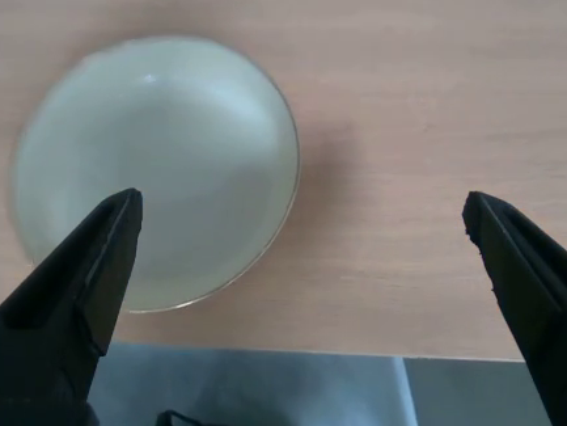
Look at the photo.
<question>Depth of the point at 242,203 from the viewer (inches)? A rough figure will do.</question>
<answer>About 9 in</answer>
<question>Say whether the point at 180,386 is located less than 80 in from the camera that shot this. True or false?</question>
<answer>True</answer>
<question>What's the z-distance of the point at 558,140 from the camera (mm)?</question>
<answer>About 235 mm</answer>
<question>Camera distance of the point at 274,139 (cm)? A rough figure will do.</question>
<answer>About 24 cm</answer>
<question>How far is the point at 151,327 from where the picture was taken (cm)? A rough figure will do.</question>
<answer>About 21 cm</answer>
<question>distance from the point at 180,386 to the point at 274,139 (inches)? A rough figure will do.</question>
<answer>About 33 in</answer>
